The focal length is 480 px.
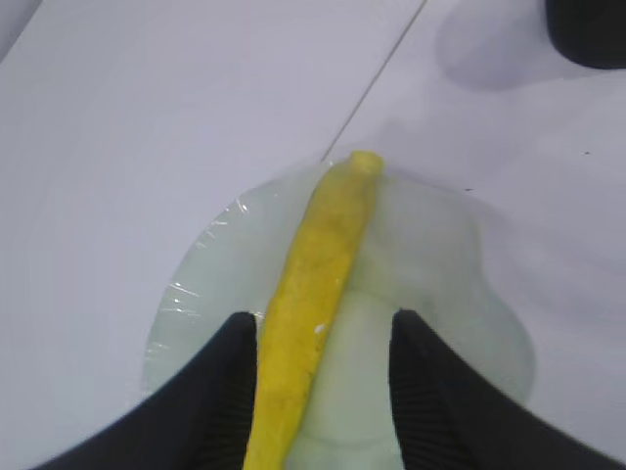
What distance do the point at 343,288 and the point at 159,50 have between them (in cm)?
33.2

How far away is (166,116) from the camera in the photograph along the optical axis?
1.434ft

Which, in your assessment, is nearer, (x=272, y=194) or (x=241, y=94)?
(x=272, y=194)

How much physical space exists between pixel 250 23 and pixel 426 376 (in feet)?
1.307

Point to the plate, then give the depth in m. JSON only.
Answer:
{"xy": [440, 265], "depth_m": 0.276}

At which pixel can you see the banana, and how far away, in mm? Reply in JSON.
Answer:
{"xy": [323, 246], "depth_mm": 267}

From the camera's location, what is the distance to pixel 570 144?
0.265 meters

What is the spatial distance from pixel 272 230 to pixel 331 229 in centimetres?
5.4

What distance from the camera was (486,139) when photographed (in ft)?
0.949

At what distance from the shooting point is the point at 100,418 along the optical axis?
35.7cm

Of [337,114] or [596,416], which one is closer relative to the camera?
[596,416]

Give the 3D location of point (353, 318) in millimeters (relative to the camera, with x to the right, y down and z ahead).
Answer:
(24, 61, 291)

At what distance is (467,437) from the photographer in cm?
6.9

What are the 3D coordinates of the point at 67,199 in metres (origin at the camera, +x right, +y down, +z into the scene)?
(-0.237, -0.019, 0.466)

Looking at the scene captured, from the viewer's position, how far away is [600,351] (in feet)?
0.750

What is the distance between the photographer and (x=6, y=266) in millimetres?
476

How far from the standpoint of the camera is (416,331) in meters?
0.105

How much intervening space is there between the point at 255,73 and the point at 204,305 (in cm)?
20.2

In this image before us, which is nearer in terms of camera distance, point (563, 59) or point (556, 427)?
point (556, 427)
